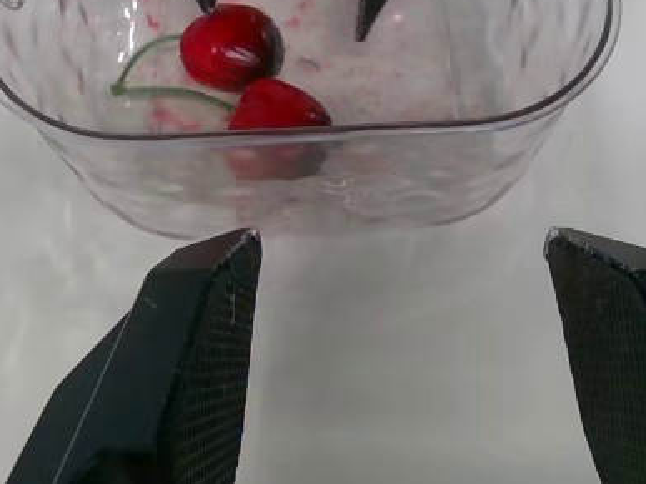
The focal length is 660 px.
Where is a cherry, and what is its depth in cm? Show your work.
Location: (230, 47)
Opposite edges: (187, 68), (274, 26)
Apparent span = √((274 − 187)² + (68 − 26)²) = 97 px
Real span ≈ 3.0 cm
Depth = focal length × real span ÷ apparent span = 660 × 3.0 ÷ 97 = 20.4 cm
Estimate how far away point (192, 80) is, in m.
0.215
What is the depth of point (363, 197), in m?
0.197
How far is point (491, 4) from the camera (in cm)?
23.1
